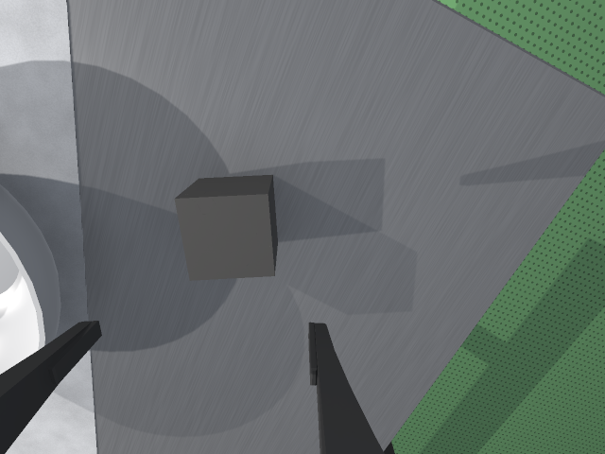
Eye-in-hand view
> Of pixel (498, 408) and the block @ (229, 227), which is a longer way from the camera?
pixel (498, 408)
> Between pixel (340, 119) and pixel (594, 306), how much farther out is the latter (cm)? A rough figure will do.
approx. 111 cm
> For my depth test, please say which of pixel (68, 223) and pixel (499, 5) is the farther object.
pixel (499, 5)
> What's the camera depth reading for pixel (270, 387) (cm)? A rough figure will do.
approx. 28 cm
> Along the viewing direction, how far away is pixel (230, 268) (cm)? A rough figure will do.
approx. 19 cm
